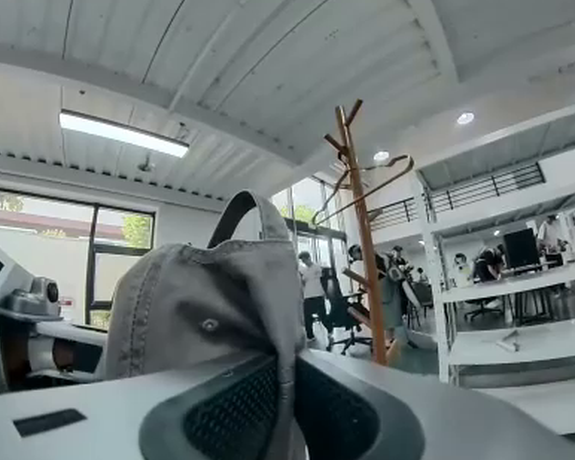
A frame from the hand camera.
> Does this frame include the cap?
Yep
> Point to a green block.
No green block visible
